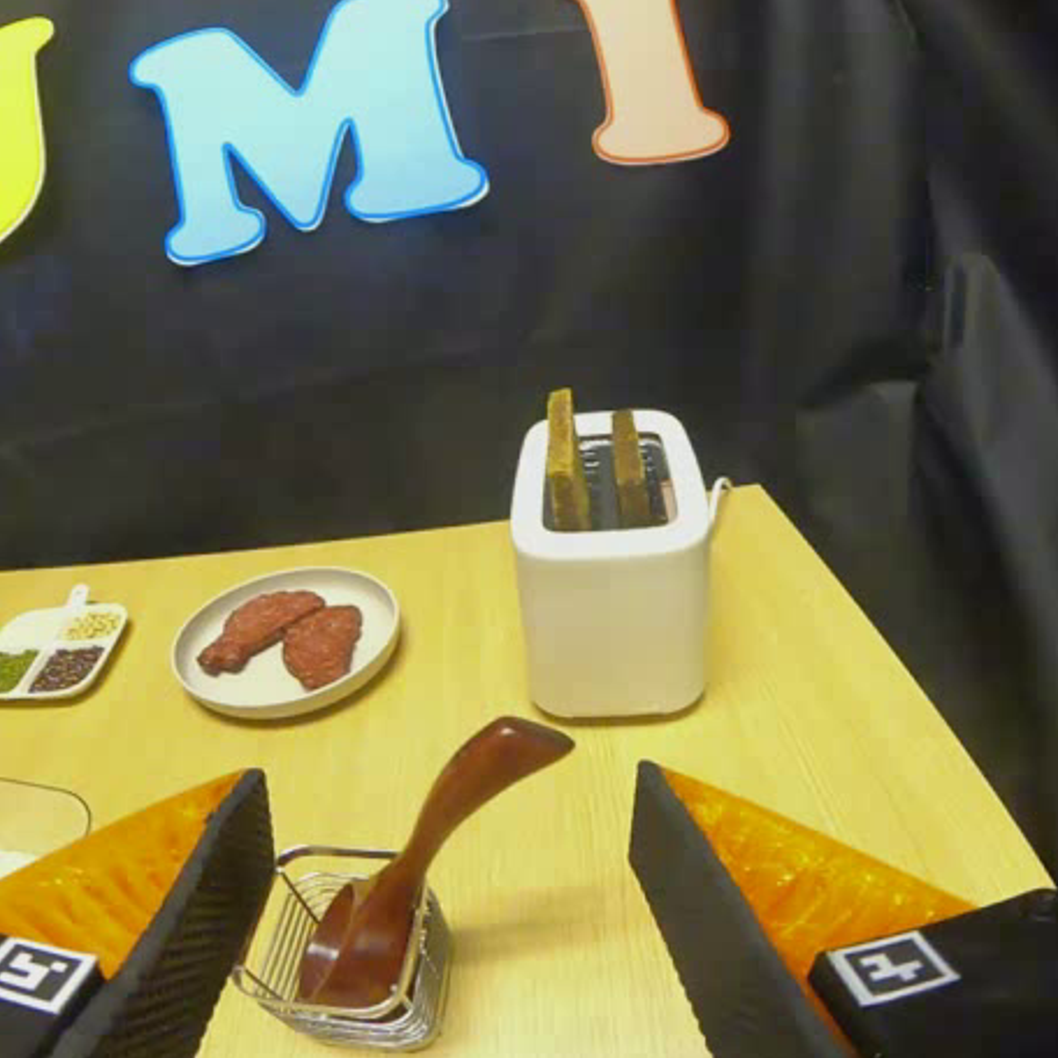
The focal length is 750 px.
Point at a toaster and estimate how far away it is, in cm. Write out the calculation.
Position in the image: (611, 599)
Edges: (516, 564), (708, 564)
Apparent size = 708 − 516 = 192 px
True size ≈ 11.5 cm
Distance = focal length × true size ÷ apparent size = 750 × 11.5 ÷ 192 = 44.9 cm
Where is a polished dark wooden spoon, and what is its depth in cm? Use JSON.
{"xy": [446, 806], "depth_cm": 26.8}
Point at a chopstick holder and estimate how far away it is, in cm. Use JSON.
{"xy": [351, 984], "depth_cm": 22.7}
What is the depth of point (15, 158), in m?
0.700
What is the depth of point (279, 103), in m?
0.712
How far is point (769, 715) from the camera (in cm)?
44.0
